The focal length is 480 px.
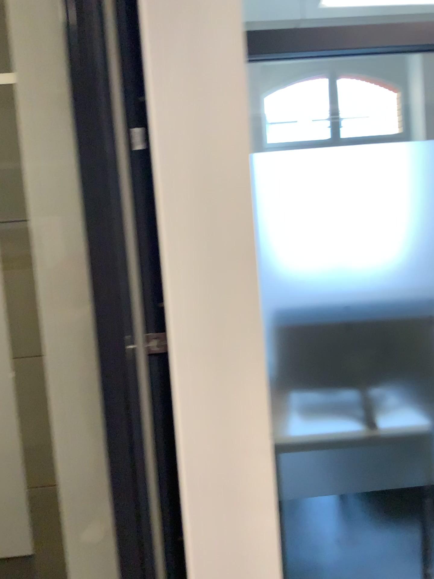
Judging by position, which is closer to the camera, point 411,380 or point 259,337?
point 259,337

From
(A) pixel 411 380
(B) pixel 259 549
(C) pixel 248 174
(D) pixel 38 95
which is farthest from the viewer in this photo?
(A) pixel 411 380

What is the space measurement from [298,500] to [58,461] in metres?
1.69

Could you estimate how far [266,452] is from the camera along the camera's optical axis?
128cm

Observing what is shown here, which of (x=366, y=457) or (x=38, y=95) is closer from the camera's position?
(x=38, y=95)

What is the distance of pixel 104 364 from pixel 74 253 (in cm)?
29

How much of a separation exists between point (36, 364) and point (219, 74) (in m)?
1.24

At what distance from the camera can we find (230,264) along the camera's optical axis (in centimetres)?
123

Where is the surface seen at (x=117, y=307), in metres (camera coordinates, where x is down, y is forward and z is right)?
(0.05, 1.13, -0.24)

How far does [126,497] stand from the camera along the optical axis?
3.79 ft

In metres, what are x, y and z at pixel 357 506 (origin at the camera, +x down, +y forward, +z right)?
(1.15, 2.54, 0.73)

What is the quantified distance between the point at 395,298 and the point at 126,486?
109cm

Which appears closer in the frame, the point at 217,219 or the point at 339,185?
the point at 217,219

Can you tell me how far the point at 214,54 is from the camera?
1.19 meters

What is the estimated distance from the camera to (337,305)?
169cm

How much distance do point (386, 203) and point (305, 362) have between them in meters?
0.62

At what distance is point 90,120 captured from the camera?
1083 mm

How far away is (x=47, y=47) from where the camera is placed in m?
1.16

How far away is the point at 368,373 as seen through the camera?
5.62ft

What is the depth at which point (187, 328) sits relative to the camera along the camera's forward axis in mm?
1240

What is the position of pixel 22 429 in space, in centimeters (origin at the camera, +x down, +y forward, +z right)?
(54, 185, -75)

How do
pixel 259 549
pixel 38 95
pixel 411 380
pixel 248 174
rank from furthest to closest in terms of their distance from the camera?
pixel 411 380, pixel 248 174, pixel 259 549, pixel 38 95

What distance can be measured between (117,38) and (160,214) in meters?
0.43
